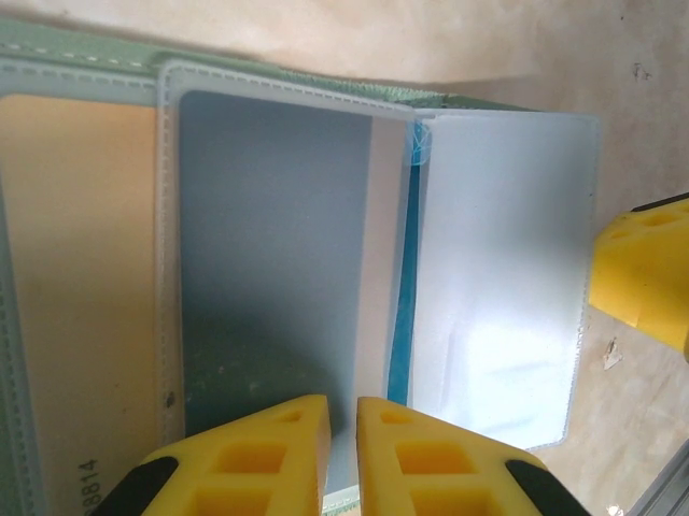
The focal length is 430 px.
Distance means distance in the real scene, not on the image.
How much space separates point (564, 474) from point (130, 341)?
18.1 centimetres

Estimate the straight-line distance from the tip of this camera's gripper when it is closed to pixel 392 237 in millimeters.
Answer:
41

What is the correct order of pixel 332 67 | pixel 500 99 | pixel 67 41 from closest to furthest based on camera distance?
pixel 67 41, pixel 332 67, pixel 500 99

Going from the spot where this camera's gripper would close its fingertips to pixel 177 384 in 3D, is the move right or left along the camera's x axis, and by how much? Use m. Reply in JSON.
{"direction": "left", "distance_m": 0.031}

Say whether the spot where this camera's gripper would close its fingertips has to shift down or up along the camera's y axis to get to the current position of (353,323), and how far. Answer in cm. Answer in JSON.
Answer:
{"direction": "up", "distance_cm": 2.1}

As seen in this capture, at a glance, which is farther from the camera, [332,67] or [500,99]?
[500,99]

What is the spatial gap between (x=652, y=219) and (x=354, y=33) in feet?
0.36

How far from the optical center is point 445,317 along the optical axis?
0.339 feet

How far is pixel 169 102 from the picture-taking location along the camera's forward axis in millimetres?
72

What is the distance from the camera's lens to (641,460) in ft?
0.71

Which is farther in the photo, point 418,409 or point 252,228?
point 418,409

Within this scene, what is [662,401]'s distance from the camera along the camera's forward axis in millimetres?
221

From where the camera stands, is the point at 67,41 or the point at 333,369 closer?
the point at 67,41

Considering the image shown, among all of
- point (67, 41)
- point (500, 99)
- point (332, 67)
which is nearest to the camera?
point (67, 41)

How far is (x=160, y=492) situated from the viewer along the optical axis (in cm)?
5.6

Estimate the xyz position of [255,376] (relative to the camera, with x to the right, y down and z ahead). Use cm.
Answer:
(-1.6, 2.3, 8.4)

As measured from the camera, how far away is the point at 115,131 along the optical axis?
7.0cm

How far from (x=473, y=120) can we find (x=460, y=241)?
28mm

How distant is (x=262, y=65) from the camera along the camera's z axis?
0.08m

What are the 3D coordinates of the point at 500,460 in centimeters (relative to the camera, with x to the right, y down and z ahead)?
(2.5, 3.0, 6.4)

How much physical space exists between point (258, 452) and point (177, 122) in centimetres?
5.8

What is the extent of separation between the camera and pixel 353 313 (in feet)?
0.30

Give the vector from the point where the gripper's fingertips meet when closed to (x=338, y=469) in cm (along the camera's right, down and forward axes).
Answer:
(-0.1, 1.4, 0.3)

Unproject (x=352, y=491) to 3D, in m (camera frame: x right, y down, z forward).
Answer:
(0.004, 0.055, 0.100)

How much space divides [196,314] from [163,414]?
0.02m

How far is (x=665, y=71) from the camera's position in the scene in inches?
6.75

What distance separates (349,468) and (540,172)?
0.09 m
